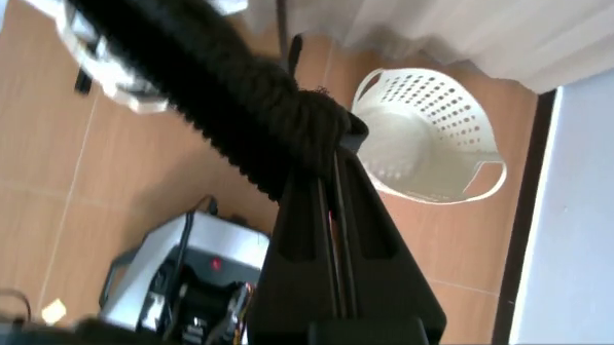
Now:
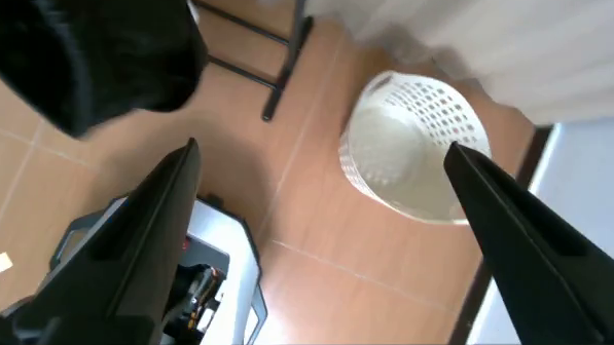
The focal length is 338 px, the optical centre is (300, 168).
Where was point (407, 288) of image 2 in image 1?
[441, 276]
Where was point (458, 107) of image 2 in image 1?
[452, 90]
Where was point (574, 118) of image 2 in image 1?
[573, 79]
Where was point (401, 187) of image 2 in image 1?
[414, 177]
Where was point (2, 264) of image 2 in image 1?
[58, 311]
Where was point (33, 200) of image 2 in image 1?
[76, 249]
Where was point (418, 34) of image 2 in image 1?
[401, 29]
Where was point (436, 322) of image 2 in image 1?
[478, 306]
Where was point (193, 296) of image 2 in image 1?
[233, 314]
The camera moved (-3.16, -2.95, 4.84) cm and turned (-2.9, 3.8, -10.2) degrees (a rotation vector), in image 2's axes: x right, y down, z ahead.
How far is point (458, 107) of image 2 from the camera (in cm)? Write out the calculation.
Match in image 1: (452, 90)
Lens distortion: small
With the camera's turn undone = (452, 90) rotated by (2.9, -3.8, 10.2) degrees = (440, 100)
Disparity in x = 440 - 458 = -18 px
Pixels from centre = 440 - 300 = 140 px
Depth = (focal length · move right - pixels from centre · move ahead) / disparity = (338 · (-3.16) - 140 · 4.84) / (-18) = (-1068.08 - 677.6) / (-18) = -1745.68 / (-18) = 97.0 cm
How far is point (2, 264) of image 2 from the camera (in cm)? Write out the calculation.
Match in image 1: (58, 311)
Lens distortion: too large to triangulate
Depth ≈ 110.4 cm
